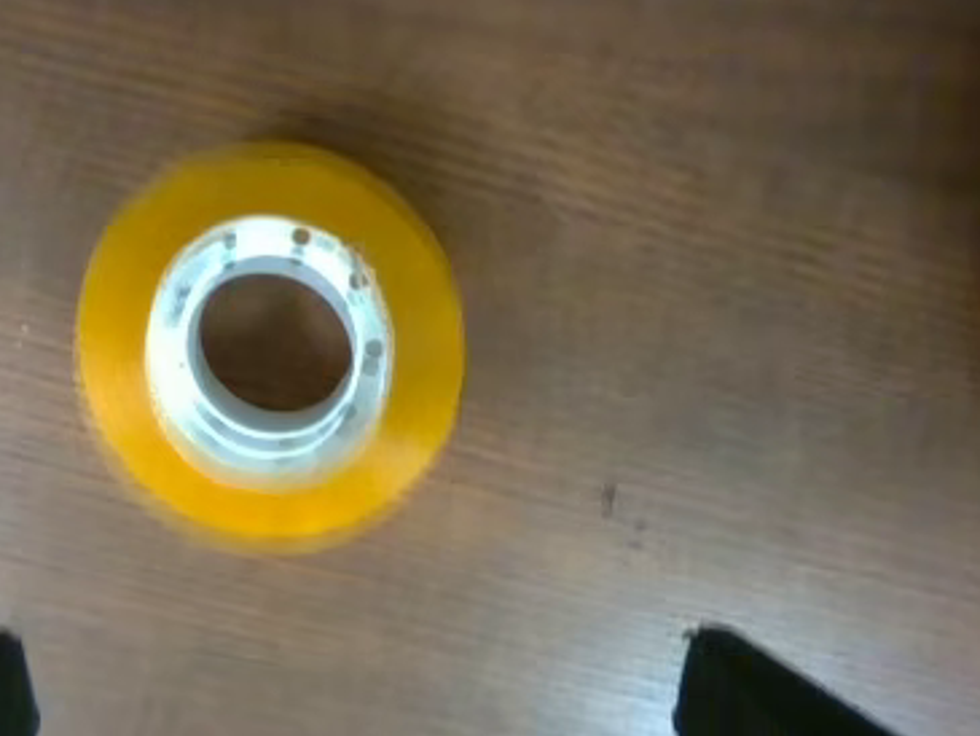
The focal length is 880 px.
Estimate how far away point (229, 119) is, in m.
0.135
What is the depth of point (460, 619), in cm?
15.2
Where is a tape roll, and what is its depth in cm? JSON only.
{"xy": [267, 476], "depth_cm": 12.6}
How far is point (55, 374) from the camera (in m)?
0.143
